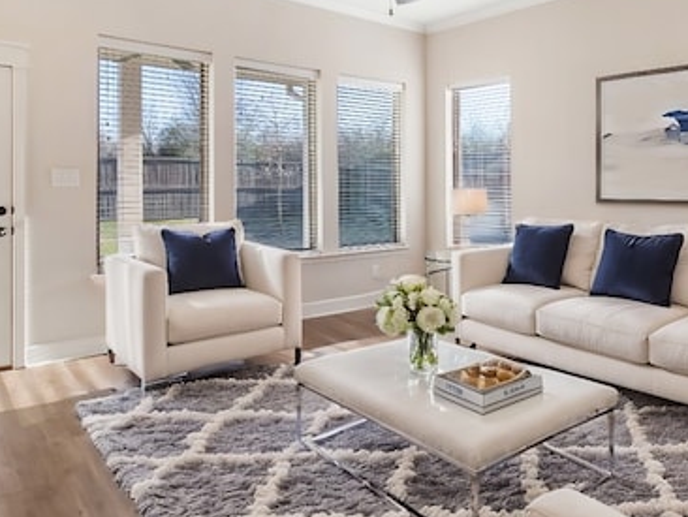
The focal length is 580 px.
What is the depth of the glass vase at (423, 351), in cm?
245.5
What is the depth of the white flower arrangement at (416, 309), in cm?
238.7
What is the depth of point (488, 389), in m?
2.115
